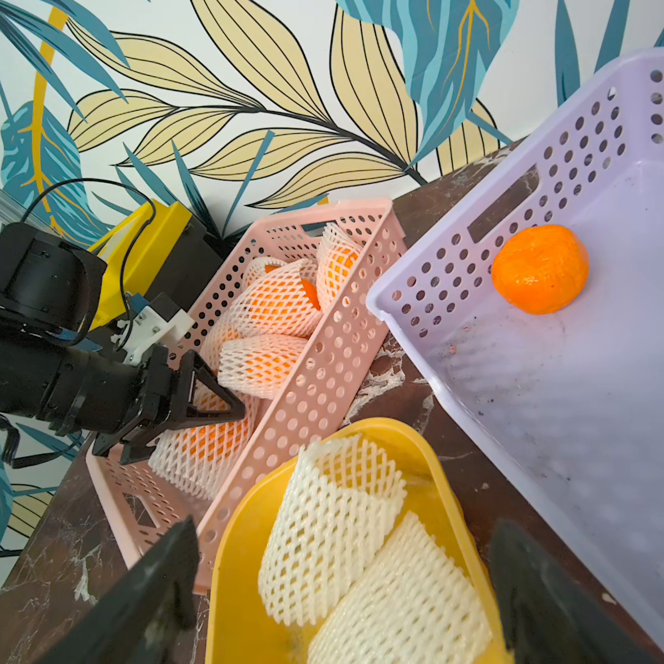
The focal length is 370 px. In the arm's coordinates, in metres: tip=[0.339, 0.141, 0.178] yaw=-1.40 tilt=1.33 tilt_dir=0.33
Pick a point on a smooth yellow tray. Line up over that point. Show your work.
Smooth yellow tray: pixel (239, 575)
Spot straight below the gripper: (518, 648)
Offset right in the picture: about -0.161 m
Offset up in the picture: about 0.042 m
Picture right, in the arm's axes = (cos(yaw), sin(yaw)) = (cos(-1.40), sin(-1.40)) = (0.170, -0.985)
Picture up, in the arm's axes = (-sin(yaw), cos(yaw)) = (0.985, 0.170)
Move = offset right * picture right + offset up * picture up = -0.161 * (0.170, -0.985) + 0.042 * (0.985, 0.170) = (0.014, 0.166) m
Goal = tip + move = (0.339, 0.141) + (0.014, 0.166) = (0.353, 0.307) m
Distance to move = sqrt(0.014^2 + 0.166^2) = 0.167 m
Lined up already (within 0.02 m)? 0.167 >= 0.02, so no
